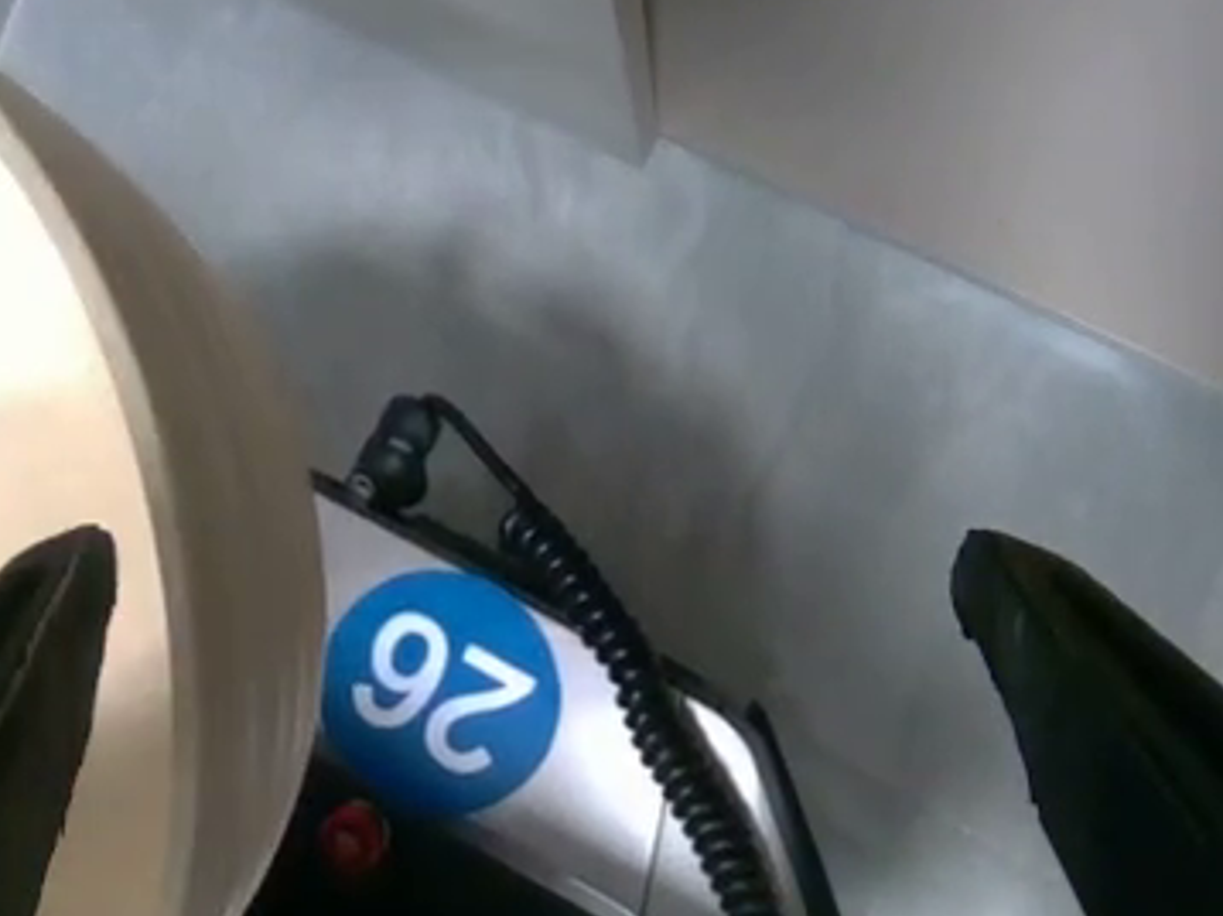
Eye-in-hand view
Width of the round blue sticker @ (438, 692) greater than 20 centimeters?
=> no
